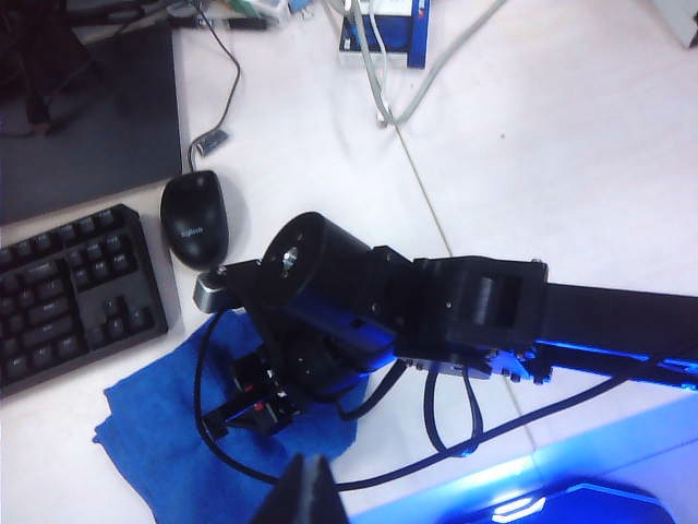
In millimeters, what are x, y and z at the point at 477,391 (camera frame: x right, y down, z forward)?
(104, 112, 433)

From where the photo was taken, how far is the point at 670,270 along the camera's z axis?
0.454 meters

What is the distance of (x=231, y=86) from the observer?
571 millimetres

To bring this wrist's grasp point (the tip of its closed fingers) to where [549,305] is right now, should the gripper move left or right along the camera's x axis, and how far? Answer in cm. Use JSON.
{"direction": "right", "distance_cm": 10.2}

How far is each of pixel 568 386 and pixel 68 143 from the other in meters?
0.568

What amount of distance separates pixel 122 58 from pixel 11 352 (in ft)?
1.152

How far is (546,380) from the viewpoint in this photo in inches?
9.68

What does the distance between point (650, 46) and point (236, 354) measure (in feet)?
1.769

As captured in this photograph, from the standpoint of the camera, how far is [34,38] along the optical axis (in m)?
0.509

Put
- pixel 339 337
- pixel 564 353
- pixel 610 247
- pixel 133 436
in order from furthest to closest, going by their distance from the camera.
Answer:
1. pixel 610 247
2. pixel 133 436
3. pixel 339 337
4. pixel 564 353

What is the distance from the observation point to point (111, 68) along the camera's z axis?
58.1 cm

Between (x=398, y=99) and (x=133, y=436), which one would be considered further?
(x=398, y=99)

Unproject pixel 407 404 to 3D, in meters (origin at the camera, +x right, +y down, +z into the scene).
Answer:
(0.043, 0.123, 0.433)

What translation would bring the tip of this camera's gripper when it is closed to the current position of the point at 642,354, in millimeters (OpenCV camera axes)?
(133, 2, 122)

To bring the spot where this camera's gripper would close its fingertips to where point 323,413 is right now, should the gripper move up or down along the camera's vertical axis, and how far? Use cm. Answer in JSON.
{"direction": "down", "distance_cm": 8.6}

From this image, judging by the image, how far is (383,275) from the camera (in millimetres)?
274

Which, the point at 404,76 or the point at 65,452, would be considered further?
the point at 404,76

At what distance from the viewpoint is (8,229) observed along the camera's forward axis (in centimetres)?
52.8

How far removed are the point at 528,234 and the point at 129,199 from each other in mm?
413

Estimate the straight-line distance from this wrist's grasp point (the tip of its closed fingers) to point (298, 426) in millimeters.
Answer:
329

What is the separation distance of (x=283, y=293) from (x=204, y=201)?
25.7cm

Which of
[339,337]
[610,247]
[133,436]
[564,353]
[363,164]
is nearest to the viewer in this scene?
[564,353]

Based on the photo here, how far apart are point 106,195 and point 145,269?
11.5 centimetres

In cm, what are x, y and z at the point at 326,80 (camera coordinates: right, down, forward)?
(-3.6, -20.8, 56.2)

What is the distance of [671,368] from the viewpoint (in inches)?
8.53

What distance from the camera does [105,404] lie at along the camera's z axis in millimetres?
457
